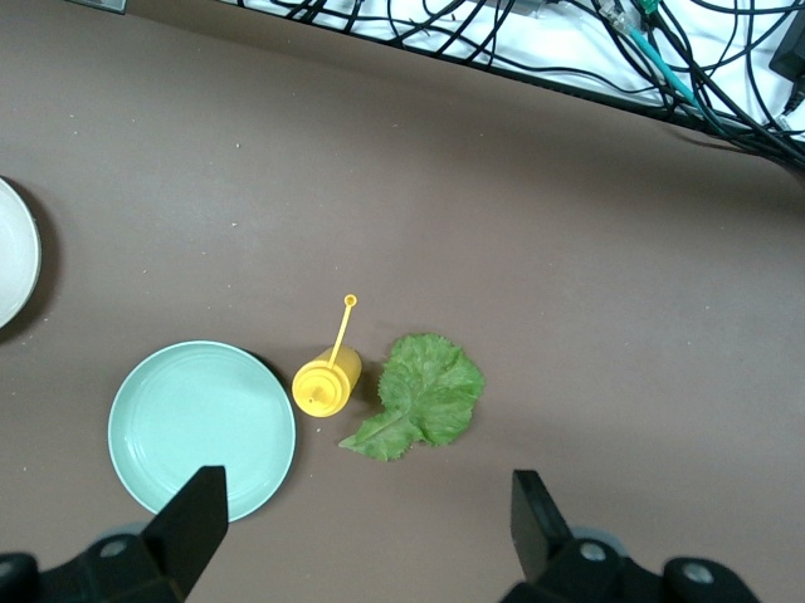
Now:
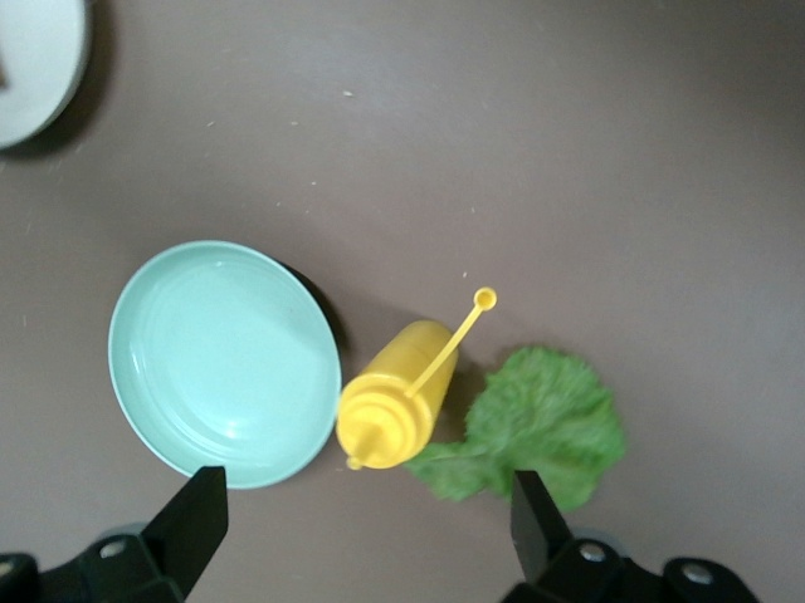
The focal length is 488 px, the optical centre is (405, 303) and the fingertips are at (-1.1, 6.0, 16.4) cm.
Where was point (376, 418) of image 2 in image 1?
[316, 383]
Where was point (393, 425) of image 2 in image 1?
[326, 383]
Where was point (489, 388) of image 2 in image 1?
[386, 370]
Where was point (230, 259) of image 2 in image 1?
[187, 354]
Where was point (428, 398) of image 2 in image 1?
[343, 369]
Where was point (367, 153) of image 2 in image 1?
[258, 256]
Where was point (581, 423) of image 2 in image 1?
[451, 372]
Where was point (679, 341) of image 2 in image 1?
[486, 302]
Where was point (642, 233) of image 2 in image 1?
[441, 248]
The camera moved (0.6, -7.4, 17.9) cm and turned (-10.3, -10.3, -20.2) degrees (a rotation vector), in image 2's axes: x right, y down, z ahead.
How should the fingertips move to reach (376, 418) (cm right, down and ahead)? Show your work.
In image 1: (316, 383)
Lens distortion: small
Corrected for the turn = (316, 383) rotated by (10.3, 10.3, 20.2) degrees = (397, 276)
Parallax in y = 276 − 418 = -142 px
Pixels from centre = 276 − 303 = -27 px
Depth = (focal length × move down − pixels from centre × move ahead) / parallax = (488 × (-7.4) − (-27) × 17.9) / (-142) = (-3611.2 − (-483.3)) / (-142) = -3127.9 / (-142) = 22.0 cm
Right of the camera = (x − centre x) × depth / focal length = (376 − 405) × 22.0 / 488 = -1.3 cm
Down from the camera = (y − centre y) × depth / focal length = (418 − 303) × 22.0 / 488 = 5.2 cm
Offset = (right, down, depth) − fingertips = (-1.3, 5.2, 22.0) − (-1.1, 6.0, 16.4) = (-0.2, -0.8, 5.6) cm
Between the fingers? no
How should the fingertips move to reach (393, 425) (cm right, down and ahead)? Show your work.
In image 1: (326, 383)
Lens distortion: small
Corrected for the turn = (326, 383) rotated by (10.3, 10.3, 20.2) degrees = (406, 279)
Parallax in y = 279 − 425 = -146 px
Pixels from centre = 279 − 303 = -24 px
Depth = (focal length × move down − pixels from centre × move ahead) / parallax = (488 × (-7.4) − (-24) × 17.9) / (-146) = (-3611.2 − (-429.6)) / (-146) = -3181.6 / (-146) = 21.8 cm
Right of the camera = (x − centre x) × depth / focal length = (393 − 405) × 21.8 / 488 = -0.5 cm
Down from the camera = (y − centre y) × depth / focal length = (425 − 303) × 21.8 / 488 = 5.5 cm
Offset = (right, down, depth) − fingertips = (-0.5, 5.5, 21.8) − (-1.1, 6.0, 16.4) = (0.6, -0.5, 5.4) cm
Between the fingers? no
